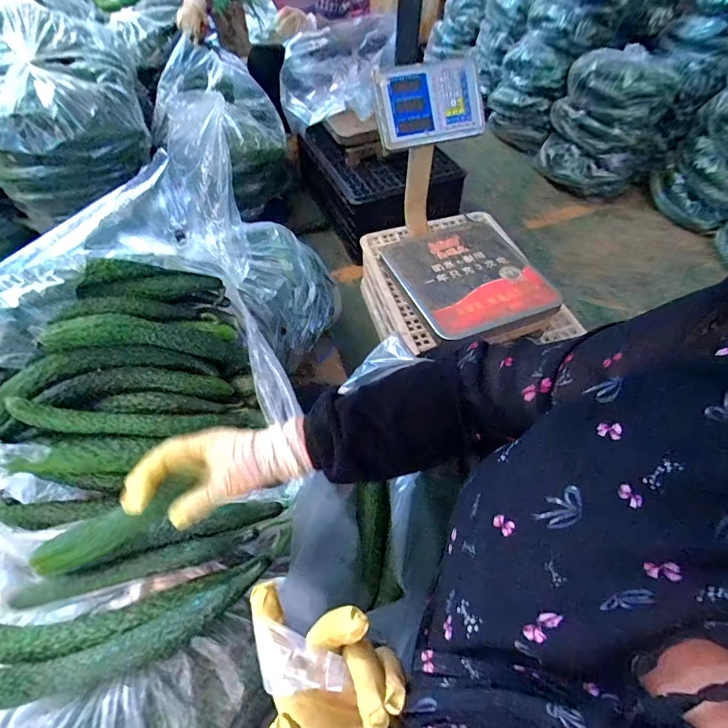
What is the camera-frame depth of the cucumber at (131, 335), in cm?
58.8
